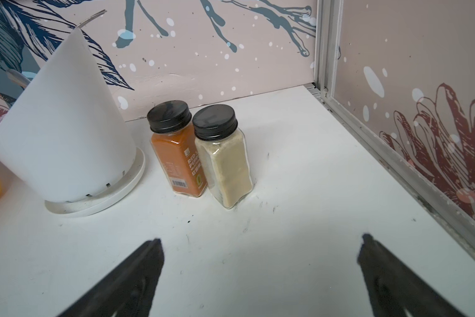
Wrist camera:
From the end effector fingertips to the white cutlery cup near <64, 132> it is 24 centimeters.
